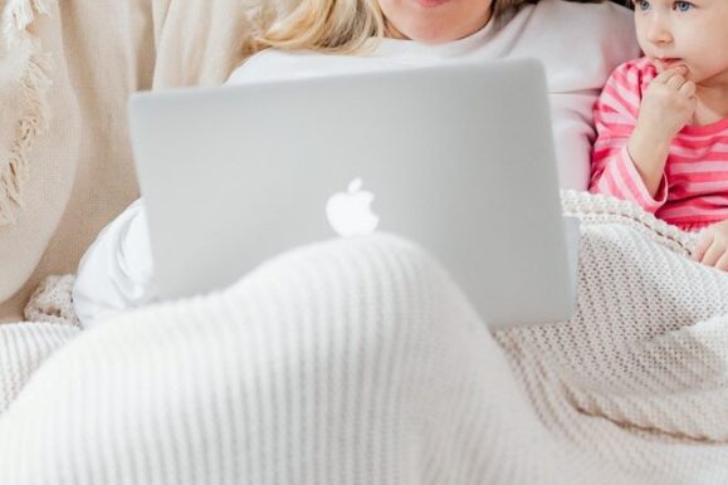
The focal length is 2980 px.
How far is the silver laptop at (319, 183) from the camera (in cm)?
212.7
